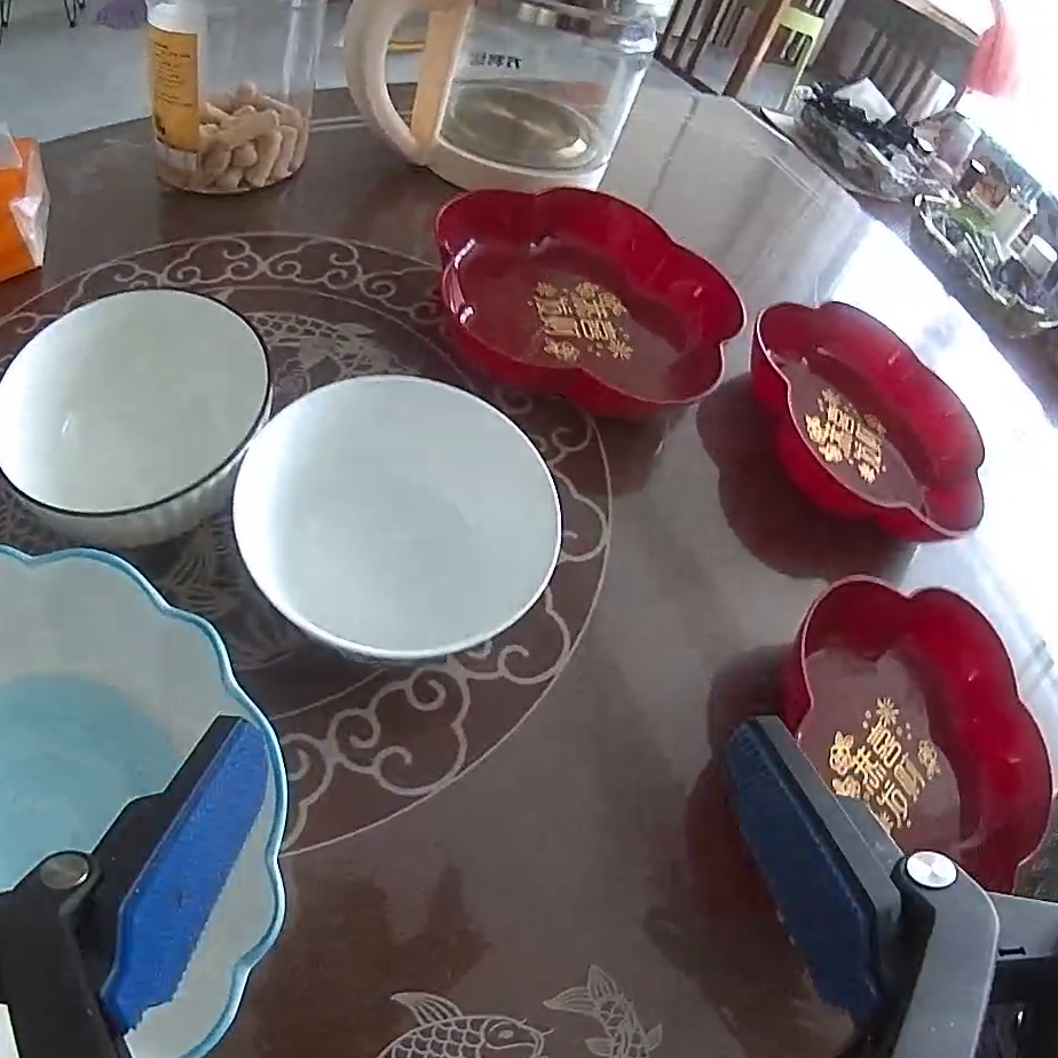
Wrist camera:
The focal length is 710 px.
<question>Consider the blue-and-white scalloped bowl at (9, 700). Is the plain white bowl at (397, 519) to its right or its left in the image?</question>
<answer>right</answer>
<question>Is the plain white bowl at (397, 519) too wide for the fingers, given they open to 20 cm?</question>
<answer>no</answer>
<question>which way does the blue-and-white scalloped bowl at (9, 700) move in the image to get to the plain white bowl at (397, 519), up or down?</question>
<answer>up</answer>
